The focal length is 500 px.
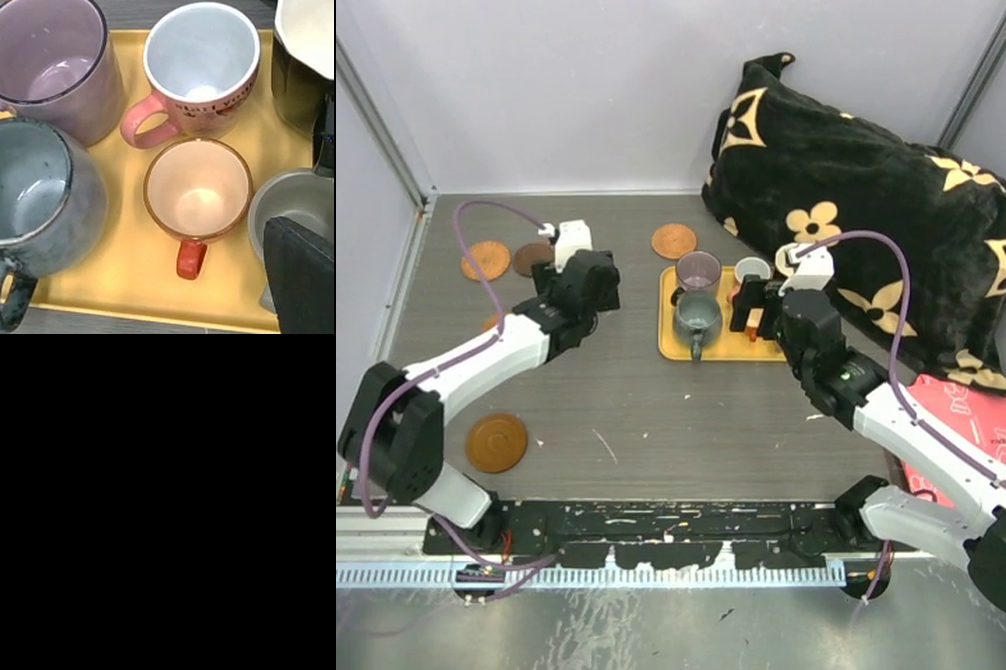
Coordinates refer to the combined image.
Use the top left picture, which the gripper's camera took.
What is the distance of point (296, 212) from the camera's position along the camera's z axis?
336 mm

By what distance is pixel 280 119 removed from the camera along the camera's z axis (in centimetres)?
37.4

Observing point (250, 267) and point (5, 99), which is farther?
point (250, 267)

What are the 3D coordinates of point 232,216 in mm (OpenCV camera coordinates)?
(38, 29, 301)

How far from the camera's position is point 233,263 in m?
0.338

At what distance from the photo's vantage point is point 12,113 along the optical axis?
32.1 cm

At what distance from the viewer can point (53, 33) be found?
365 mm

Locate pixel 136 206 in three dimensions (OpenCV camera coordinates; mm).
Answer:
(-22, 28, 360)

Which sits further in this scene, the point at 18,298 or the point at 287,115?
the point at 287,115

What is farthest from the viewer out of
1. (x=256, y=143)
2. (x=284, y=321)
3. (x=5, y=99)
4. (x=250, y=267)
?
(x=256, y=143)

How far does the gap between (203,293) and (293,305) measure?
212 mm

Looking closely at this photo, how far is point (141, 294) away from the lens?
337 mm

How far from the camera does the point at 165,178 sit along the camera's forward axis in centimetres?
32.5

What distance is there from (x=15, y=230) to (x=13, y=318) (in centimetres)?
6.9

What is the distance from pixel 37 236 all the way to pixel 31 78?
0.157 m

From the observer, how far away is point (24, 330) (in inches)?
13.32

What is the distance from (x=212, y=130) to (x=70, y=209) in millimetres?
108
